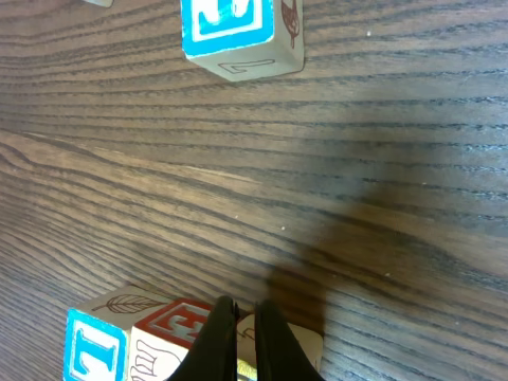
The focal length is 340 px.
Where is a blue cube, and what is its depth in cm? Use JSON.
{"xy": [236, 31], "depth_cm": 9.5}
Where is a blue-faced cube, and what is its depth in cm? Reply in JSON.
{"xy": [93, 350], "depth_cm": 12.2}
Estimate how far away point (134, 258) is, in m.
0.152
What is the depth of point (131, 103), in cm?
15.0
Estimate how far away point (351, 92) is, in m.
0.113
